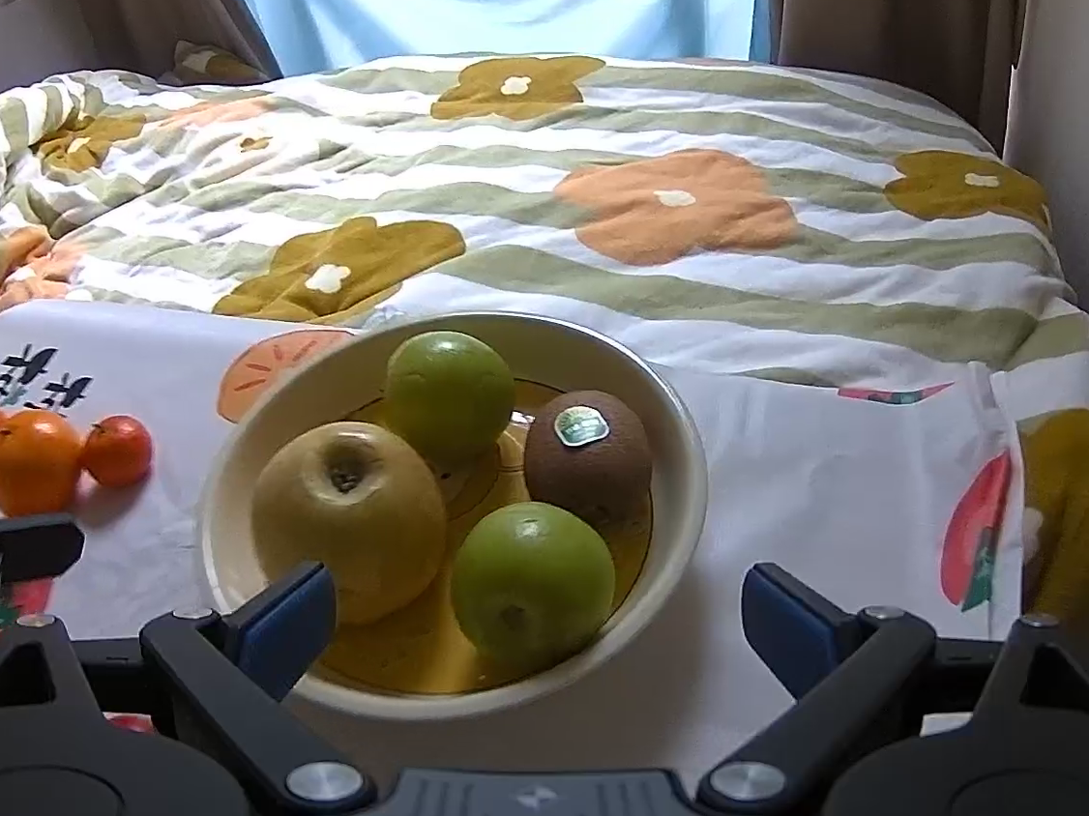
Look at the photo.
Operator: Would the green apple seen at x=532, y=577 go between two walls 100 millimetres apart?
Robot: Yep.
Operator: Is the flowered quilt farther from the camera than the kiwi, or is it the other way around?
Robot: The flowered quilt.
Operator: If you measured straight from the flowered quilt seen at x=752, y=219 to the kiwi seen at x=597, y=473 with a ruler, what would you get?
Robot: 624 millimetres.
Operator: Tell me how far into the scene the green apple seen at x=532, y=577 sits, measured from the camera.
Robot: 216 millimetres.
